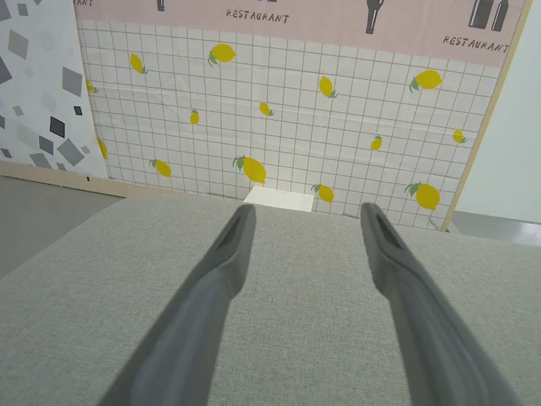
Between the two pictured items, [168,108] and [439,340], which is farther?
[168,108]

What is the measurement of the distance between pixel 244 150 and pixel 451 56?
664 millimetres

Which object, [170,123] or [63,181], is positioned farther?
[63,181]

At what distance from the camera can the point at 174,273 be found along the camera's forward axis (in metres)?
0.309

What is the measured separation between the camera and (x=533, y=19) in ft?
2.344

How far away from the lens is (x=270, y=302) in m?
0.272

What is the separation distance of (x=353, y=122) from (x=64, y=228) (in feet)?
3.326

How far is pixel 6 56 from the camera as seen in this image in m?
0.947

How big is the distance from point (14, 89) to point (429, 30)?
1371 millimetres

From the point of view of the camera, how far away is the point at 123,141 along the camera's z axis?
1.021 meters

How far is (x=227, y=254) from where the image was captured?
87 mm

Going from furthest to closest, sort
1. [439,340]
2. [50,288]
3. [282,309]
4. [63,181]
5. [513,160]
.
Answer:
[63,181]
[513,160]
[50,288]
[282,309]
[439,340]

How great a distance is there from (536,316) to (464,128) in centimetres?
66.1

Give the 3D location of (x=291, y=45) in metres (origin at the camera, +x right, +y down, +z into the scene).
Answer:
(0.056, -0.441, 0.751)

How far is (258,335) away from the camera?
242 millimetres

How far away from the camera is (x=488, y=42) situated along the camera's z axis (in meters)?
0.642

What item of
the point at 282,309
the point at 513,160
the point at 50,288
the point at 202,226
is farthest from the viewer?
the point at 513,160

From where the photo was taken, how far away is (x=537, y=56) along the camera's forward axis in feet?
2.480

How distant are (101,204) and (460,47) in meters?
1.302

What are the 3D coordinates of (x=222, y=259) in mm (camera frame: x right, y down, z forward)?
(-14, 17, 85)

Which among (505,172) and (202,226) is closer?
(202,226)

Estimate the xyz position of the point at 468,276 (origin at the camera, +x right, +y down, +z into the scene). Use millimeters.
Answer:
(238, 89, 311)

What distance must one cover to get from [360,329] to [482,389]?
0.217m
